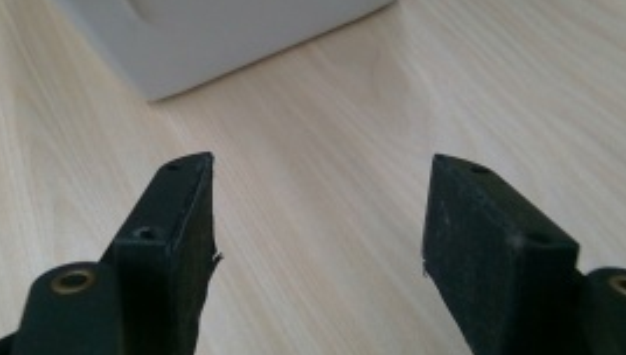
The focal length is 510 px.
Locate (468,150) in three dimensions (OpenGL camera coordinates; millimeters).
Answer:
(71, 13, -242)

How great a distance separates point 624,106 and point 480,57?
6.7 cm

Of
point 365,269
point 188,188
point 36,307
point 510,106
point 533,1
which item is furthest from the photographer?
point 533,1

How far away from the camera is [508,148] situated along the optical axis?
24.0 cm

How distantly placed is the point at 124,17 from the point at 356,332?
16.3cm

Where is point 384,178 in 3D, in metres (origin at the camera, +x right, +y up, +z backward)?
(0.033, 0.000, -0.241)

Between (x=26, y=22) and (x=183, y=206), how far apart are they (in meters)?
0.30

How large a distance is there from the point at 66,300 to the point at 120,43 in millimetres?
178

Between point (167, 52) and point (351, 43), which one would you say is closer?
point (167, 52)

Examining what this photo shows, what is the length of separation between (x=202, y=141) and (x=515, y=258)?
207mm

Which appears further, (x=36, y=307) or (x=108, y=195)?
(x=108, y=195)

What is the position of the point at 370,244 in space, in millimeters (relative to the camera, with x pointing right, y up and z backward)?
(25, -29, -229)

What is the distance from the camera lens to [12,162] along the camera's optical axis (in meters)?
0.27

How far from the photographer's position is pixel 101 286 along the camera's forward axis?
0.217 feet

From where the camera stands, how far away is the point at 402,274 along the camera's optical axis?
22.2 cm

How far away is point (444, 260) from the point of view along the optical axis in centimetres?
9.8

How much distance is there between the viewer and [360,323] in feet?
0.71

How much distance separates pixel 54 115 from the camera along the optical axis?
27.8 cm

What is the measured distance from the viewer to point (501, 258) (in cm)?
7.7

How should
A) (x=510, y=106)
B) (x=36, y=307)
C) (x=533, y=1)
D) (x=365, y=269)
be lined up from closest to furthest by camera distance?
1. (x=36, y=307)
2. (x=365, y=269)
3. (x=510, y=106)
4. (x=533, y=1)

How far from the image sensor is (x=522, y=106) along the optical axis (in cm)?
24.8

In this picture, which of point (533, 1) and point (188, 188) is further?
point (533, 1)

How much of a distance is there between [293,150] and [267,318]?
81 mm
